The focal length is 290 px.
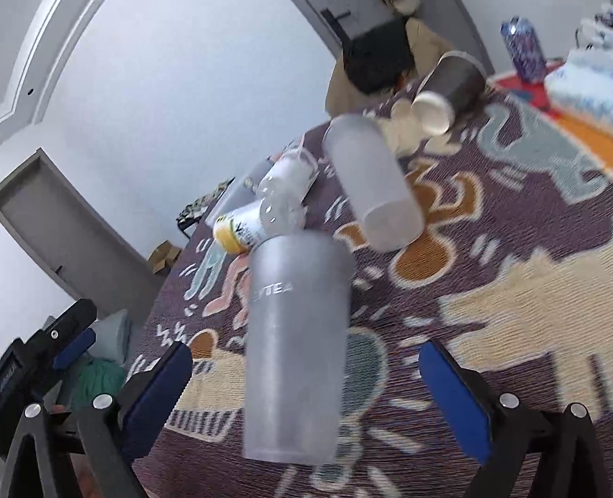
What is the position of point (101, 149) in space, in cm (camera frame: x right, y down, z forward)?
(-179.3, -89.6, 195.0)

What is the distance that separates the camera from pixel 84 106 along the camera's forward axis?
1.660 m

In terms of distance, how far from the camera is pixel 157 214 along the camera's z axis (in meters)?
2.390

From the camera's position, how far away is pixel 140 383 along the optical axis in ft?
0.250

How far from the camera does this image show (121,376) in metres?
1.237

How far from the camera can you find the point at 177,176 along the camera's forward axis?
210.6 centimetres

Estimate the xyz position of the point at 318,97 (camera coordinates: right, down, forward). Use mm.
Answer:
(77, -942, 1611)

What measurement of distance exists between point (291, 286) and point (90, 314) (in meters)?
0.146

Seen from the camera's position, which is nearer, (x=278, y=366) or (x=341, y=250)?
(x=278, y=366)

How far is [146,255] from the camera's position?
2728 mm

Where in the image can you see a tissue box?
(600, 98)

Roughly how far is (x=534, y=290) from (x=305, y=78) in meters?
1.762

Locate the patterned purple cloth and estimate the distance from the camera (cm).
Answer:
(515,322), 14.1 cm

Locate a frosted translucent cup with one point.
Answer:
(295, 350)

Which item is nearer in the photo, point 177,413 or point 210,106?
point 177,413

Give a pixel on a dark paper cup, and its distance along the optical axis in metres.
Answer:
(450, 84), 0.320 metres

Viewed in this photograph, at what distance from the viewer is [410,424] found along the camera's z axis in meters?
0.141

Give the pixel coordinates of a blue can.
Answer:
(522, 48)

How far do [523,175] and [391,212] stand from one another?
0.487ft

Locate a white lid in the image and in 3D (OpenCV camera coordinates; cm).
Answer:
[283,211], at (-2.8, -4.6, 35.1)

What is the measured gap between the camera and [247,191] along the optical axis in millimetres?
494

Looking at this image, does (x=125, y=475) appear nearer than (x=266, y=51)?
Yes

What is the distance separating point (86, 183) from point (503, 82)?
3083mm
